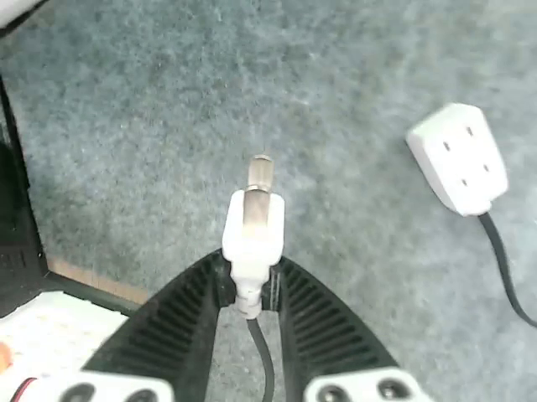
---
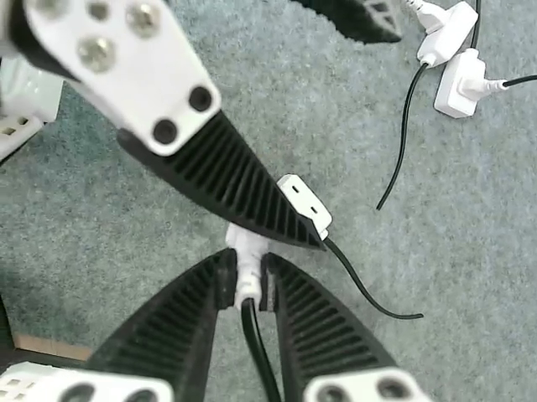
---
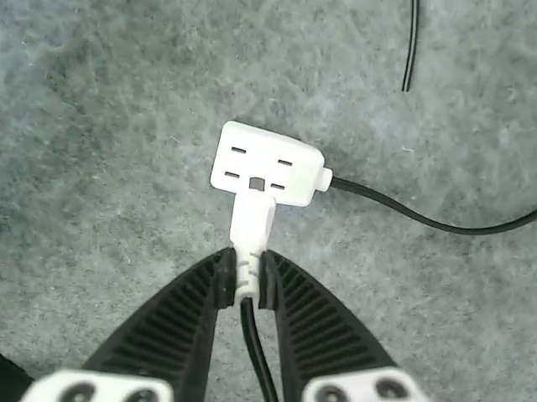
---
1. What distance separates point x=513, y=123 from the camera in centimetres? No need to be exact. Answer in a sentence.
The camera sees point x=513, y=123 at a depth of 19 cm.
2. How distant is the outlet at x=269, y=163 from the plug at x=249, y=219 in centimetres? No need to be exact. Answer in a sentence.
The straight-line distance between the plug at x=249, y=219 and the outlet at x=269, y=163 is 4 cm.
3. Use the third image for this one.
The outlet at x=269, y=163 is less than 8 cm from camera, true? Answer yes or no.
No.
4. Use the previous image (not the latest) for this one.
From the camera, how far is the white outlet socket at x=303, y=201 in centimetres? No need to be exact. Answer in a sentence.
The camera is separated from the white outlet socket at x=303, y=201 by 28 cm.
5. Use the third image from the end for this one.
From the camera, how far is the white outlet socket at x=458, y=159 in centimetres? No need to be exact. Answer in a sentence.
The estimated depth of the white outlet socket at x=458, y=159 from the camera is 18 cm.
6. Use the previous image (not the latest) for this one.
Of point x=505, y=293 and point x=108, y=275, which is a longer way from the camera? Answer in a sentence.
Comparing point x=108, y=275 and point x=505, y=293, the more distant object is point x=505, y=293.
